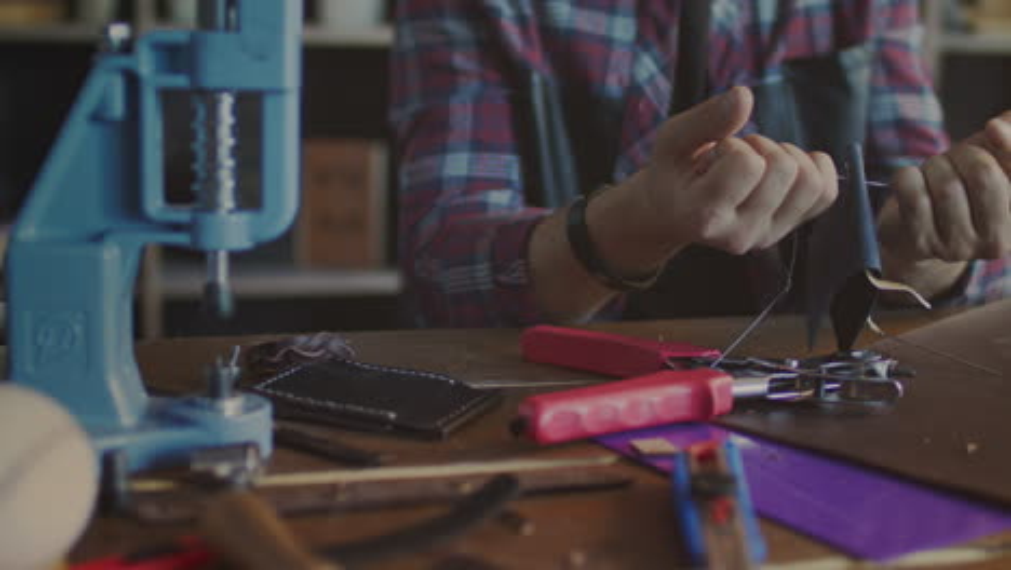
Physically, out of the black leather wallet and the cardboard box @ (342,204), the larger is the cardboard box.
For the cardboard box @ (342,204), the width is 4.0 in.
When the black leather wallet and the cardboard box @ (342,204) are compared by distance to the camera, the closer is the black leather wallet.
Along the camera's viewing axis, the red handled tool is 36.5 in out.
